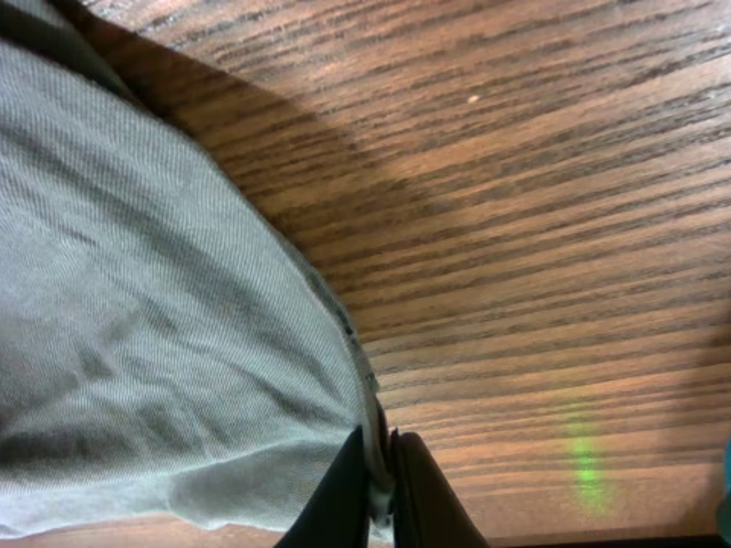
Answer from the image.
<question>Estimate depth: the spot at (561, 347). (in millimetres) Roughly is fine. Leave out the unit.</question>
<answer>101</answer>
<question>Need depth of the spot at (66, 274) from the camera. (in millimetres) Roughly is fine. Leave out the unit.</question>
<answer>89</answer>
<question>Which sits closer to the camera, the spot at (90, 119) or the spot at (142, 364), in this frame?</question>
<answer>spot at (90, 119)</answer>
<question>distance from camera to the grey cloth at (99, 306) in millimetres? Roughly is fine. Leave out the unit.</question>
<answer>96</answer>
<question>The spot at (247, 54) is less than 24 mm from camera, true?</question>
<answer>Nope</answer>
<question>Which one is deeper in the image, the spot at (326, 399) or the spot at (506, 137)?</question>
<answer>spot at (326, 399)</answer>
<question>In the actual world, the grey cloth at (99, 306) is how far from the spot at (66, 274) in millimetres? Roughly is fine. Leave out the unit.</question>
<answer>9</answer>
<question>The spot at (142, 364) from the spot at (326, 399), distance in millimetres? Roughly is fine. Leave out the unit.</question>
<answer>41</answer>
